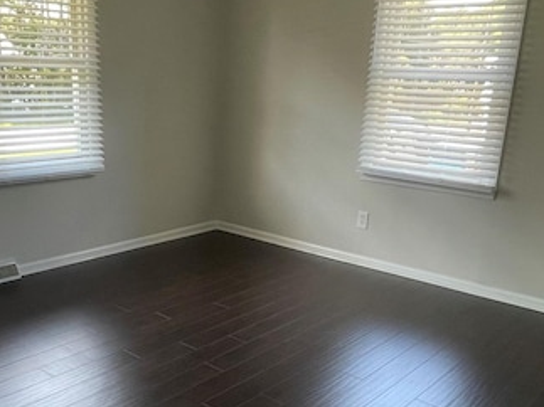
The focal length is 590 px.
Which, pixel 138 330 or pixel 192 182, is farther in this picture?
pixel 192 182

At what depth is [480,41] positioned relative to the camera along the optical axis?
3785 millimetres

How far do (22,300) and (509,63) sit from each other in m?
3.19

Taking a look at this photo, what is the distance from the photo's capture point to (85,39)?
395 cm

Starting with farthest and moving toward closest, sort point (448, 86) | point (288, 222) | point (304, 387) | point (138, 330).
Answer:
1. point (288, 222)
2. point (448, 86)
3. point (138, 330)
4. point (304, 387)

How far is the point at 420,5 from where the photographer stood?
3.99 meters

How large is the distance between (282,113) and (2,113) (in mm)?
2098

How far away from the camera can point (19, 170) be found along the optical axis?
3671 millimetres

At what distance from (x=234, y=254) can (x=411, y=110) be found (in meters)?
1.64

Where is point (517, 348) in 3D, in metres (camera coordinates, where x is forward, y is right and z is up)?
(3.22, 1.29, -0.78)

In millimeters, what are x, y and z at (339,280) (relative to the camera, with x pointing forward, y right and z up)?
(4129, 455, -539)

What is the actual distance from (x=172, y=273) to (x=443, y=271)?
185cm

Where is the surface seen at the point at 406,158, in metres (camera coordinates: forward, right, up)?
(4.16, 0.89, 0.29)

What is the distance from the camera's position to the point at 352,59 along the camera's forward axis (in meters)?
4.33

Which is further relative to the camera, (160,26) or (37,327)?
(160,26)

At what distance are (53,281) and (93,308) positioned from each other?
55 cm

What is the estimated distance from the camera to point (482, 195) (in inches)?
154

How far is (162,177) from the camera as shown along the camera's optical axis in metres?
4.73

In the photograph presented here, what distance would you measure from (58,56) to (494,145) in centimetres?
278

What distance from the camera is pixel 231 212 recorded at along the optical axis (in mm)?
5212

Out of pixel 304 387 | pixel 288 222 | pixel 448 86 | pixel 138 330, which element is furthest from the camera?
pixel 288 222

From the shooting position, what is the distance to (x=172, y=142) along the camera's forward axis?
475 centimetres
